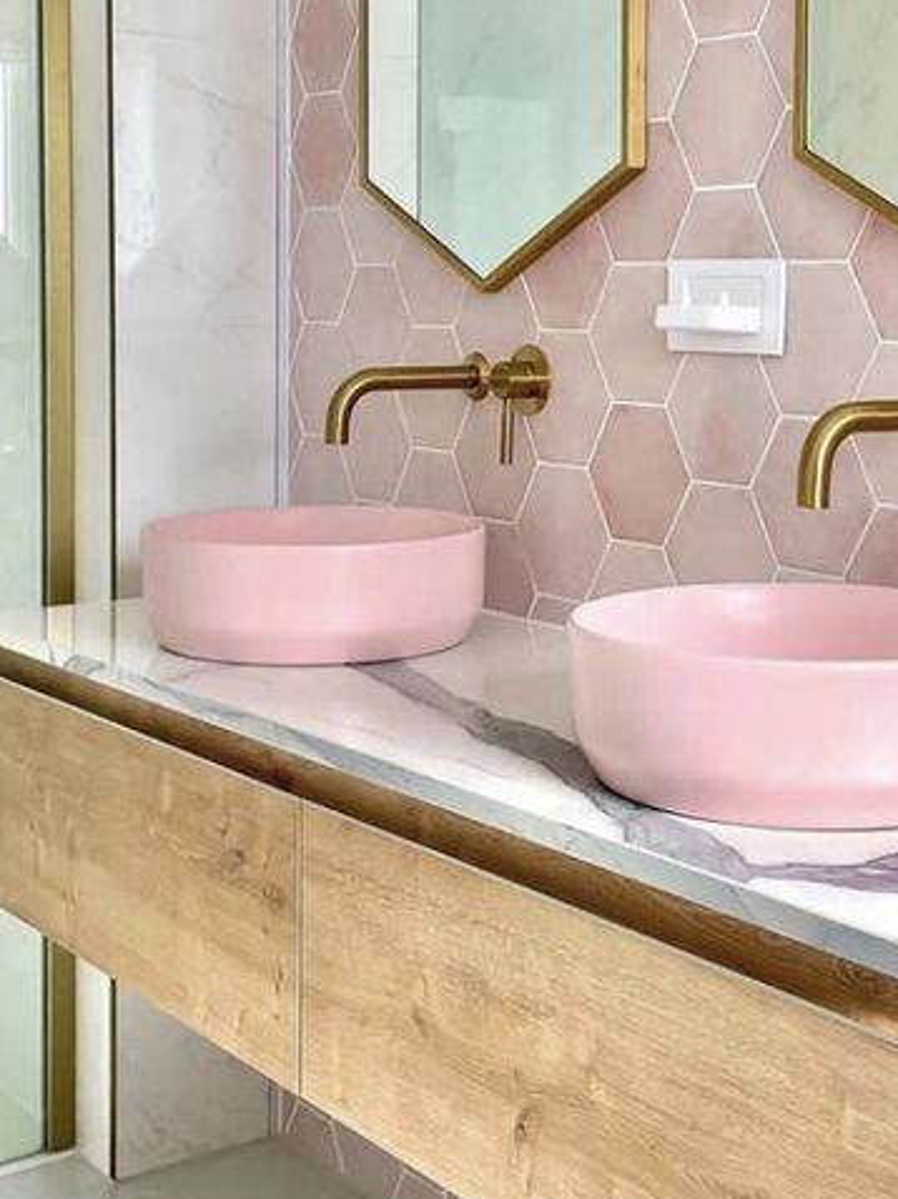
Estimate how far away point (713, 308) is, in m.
1.98
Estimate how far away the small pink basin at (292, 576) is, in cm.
201.2
